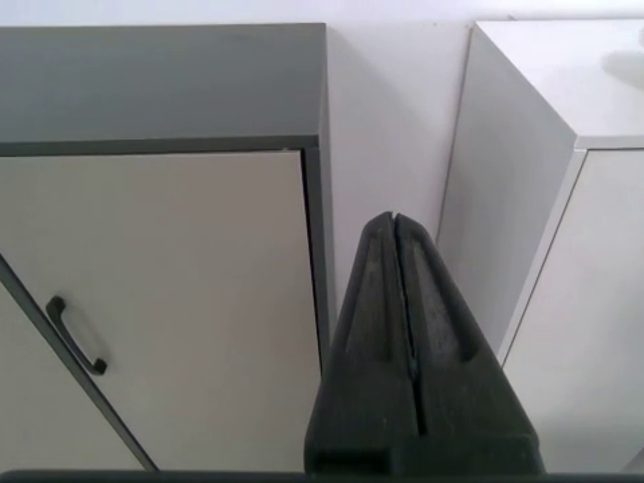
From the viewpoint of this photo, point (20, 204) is 29.0 cm away.
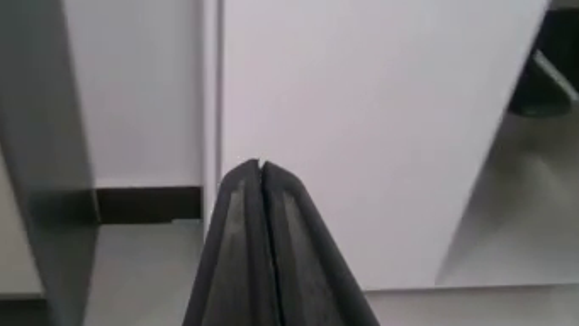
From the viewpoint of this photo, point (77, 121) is 63.1 cm away.
